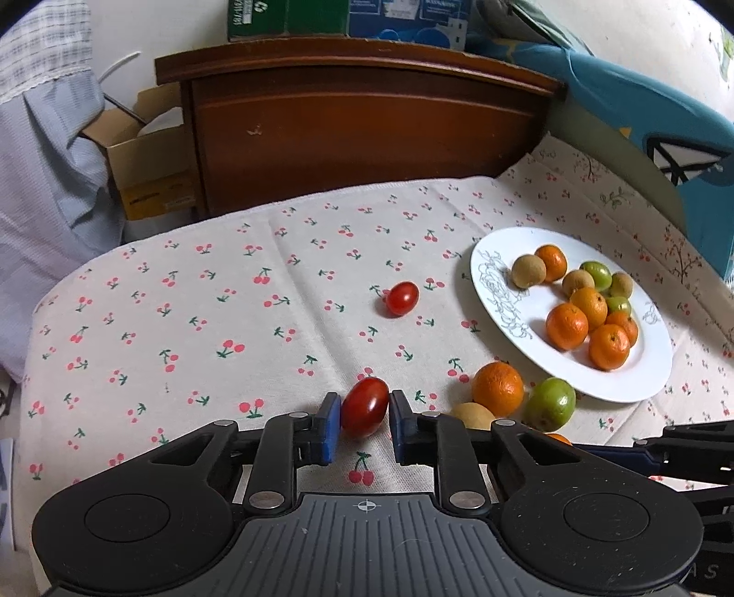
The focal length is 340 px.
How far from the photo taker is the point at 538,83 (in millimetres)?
324

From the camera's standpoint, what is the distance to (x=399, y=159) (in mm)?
379

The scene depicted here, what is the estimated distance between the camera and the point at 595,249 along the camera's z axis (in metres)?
0.335

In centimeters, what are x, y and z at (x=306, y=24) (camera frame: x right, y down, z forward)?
(-5.7, -27.1, 22.7)

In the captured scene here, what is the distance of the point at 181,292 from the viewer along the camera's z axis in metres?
0.228

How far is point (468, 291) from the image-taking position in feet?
0.849

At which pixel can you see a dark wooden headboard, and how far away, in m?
[367, 124], 0.335 m

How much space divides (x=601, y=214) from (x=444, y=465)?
400 millimetres

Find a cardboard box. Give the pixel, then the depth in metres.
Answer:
(147,170), 0.380 metres

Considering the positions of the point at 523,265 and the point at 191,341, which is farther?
the point at 523,265

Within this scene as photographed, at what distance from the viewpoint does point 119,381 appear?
17.1 centimetres

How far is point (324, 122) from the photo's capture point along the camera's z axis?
1.047ft

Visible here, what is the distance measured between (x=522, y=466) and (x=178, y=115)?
0.652 metres

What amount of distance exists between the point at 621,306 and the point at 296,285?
0.864 ft

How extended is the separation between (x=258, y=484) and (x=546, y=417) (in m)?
0.162

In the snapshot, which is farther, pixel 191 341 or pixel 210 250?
pixel 210 250

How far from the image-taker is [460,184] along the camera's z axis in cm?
38.4

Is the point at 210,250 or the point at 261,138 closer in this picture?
the point at 210,250

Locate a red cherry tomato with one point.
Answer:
[365,407]

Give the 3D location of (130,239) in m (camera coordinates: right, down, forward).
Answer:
(-0.379, -0.123, 0.443)
